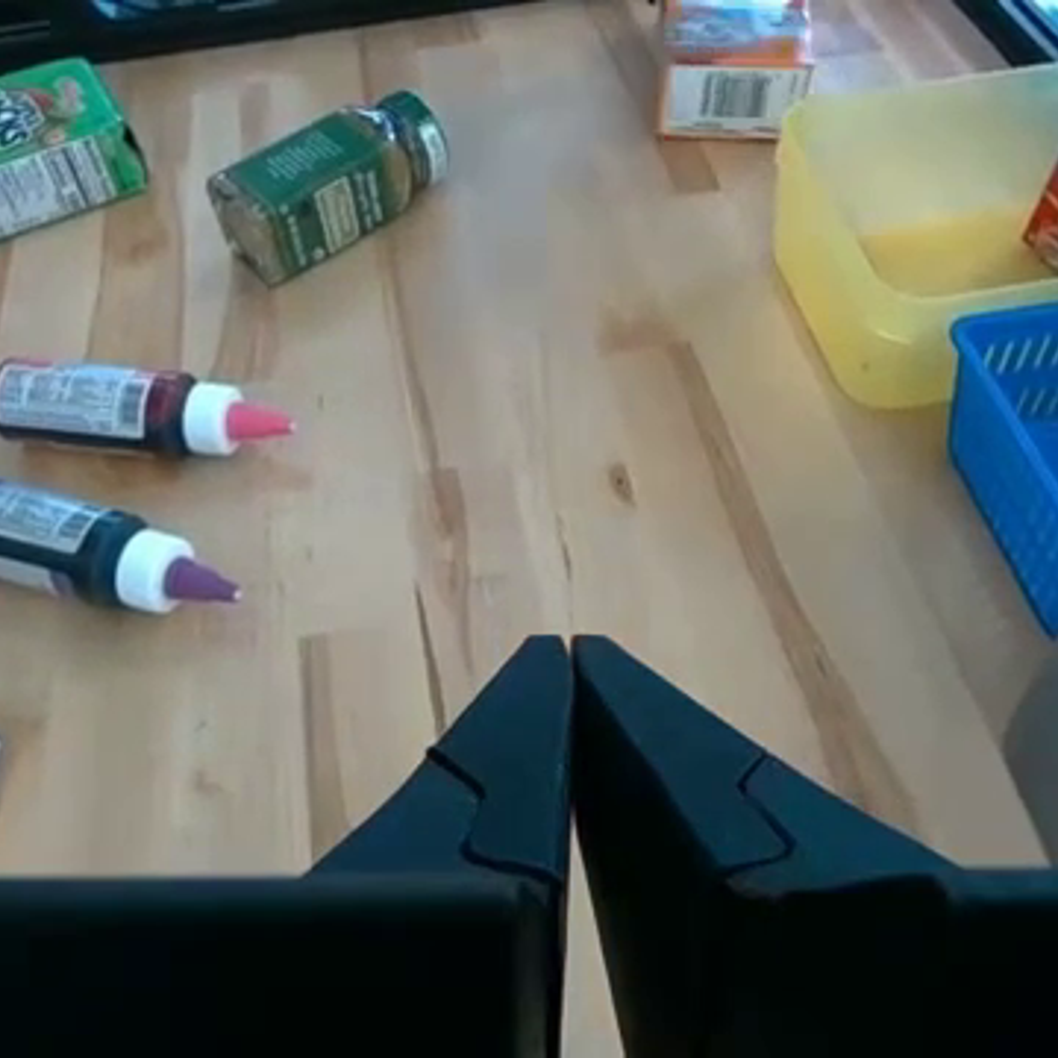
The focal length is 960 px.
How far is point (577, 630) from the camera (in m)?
0.335
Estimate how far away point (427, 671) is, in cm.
32.9
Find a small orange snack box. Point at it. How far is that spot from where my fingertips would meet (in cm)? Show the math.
Where the fingertips would meet: at (585, 686), depth ≈ 10.9 cm
Small orange snack box: at (712, 60), depth ≈ 45.5 cm
Forward = object depth - fingertip depth = 45.5 - 10.9 = 34.6 cm
Right of the fingertips ≈ 9.5 cm
Down from the fingertips ≈ -24.0 cm
Total distance = √(forward² + right² + down²) = √(34.6² + 9.5² + (-24.0)²) = 43.2 cm
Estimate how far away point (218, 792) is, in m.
0.308
